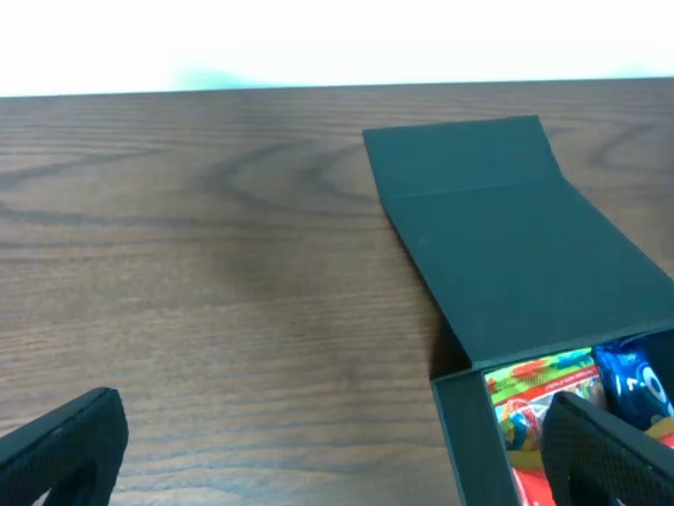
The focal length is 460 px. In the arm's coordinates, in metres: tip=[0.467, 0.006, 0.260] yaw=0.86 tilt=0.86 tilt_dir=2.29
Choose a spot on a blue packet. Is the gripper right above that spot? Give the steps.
Blue packet: at (641, 405)
Going straight down, the gripper lands at: (267, 434)
Gap right in the picture ≈ 0.283 m
Gap up in the picture ≈ 0.024 m
Picture right, in the arm's axes = (cos(yaw), sin(yaw)) = (cos(0.86), sin(0.86)) = (0.652, 0.758)
Picture up, in the arm's axes = (-sin(yaw), cos(yaw)) = (-0.758, 0.652)
Move = gap right · picture right + gap up · picture up = 0.283 · (0.652, 0.758) + 0.024 · (-0.758, 0.652) = (0.166, 0.230) m
Goal = tip + move = (0.467, 0.006) + (0.166, 0.230) = (0.633, 0.236) m
Length of the move = √(0.166² + 0.230²) = 0.284 m
Lined up (within 0.02 m)? 0.284 ≥ 0.02, so no
